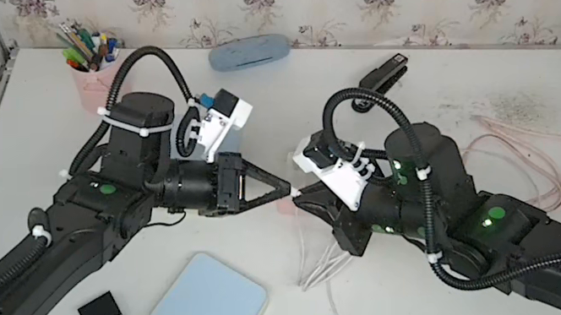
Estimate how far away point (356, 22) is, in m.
1.226
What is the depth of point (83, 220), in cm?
56.7
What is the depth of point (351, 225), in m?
0.677
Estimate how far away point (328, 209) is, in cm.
68.8
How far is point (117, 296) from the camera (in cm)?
90.1
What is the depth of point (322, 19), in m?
1.210
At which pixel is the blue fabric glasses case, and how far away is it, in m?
(258, 49), 1.190 m
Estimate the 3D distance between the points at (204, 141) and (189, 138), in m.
0.020
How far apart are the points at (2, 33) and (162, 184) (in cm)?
71.7
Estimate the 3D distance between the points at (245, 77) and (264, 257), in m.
0.385
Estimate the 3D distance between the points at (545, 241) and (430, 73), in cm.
67.6
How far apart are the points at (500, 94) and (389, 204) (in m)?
0.604
